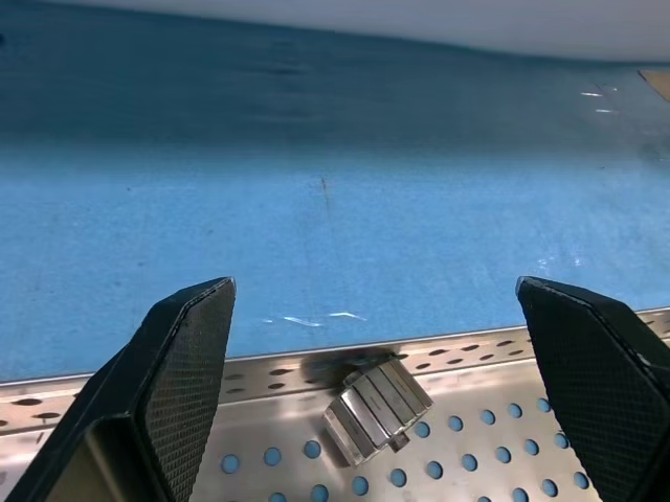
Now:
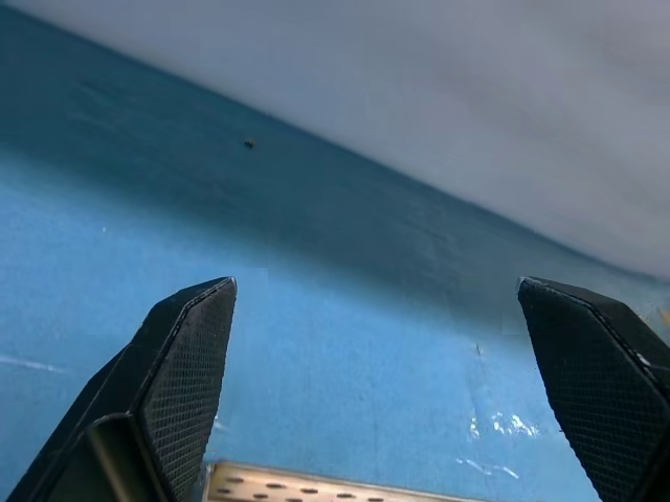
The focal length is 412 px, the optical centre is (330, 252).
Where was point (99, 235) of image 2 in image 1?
out of view
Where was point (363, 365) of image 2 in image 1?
[116, 245]
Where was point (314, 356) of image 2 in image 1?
[32, 252]
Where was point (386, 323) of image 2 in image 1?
[174, 186]
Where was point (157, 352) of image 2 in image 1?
on the gripper
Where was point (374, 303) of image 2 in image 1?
[158, 167]
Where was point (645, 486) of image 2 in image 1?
on the gripper
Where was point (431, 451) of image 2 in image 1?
hidden
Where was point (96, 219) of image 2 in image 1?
out of view
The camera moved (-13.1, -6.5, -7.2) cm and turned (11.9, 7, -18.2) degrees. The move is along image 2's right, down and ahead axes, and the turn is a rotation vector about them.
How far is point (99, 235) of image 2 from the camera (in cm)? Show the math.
Match in image 1: out of view, so can't triangulate
Depth ≈ 20.9 cm
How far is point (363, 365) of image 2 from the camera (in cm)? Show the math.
Match in image 1: (116, 245)
Lens distortion: small
Without the rotation = (116, 245) rotated by (-11.9, -7, 18.2) degrees = (48, 252)
Shift in x = 48 − 363 = -315 px
Pixels from centre = 48 − 330 = -282 px
Depth = (focal length × move right − pixels from centre × move ahead) ÷ shift = (412 × (-13.1) − (-282) × (-7.2)) ÷ (-315) = (-5397.2 − 2030.4) ÷ (-315) = -7427.6 ÷ (-315) = 23.6 cm
